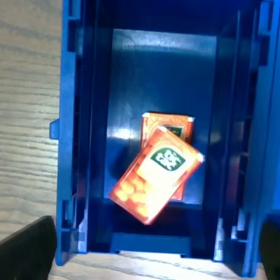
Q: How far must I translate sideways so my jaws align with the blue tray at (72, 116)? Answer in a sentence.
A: That's 3.7 cm to the left.
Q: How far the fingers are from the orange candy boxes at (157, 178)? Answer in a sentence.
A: I estimate 5.9 cm.
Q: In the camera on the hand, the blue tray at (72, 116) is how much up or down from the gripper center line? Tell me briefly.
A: Estimate: 3.6 cm up.
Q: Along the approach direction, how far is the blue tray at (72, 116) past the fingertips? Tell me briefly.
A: 2.9 cm along the approach axis.
